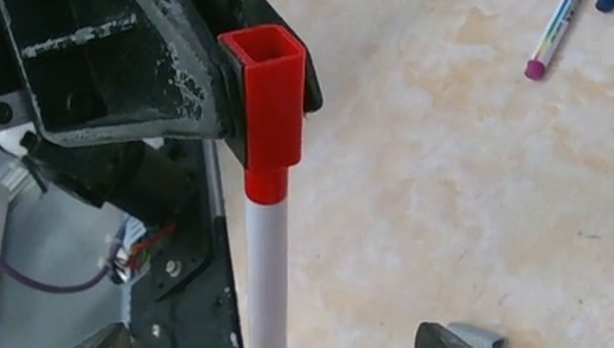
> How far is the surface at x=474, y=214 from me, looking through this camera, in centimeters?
37.9 centimeters.
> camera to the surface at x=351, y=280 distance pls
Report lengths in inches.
16.5 inches.
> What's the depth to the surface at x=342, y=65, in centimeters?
55.3 centimeters.
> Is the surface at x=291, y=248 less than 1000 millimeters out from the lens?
Yes.
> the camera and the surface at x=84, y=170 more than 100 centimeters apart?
No.
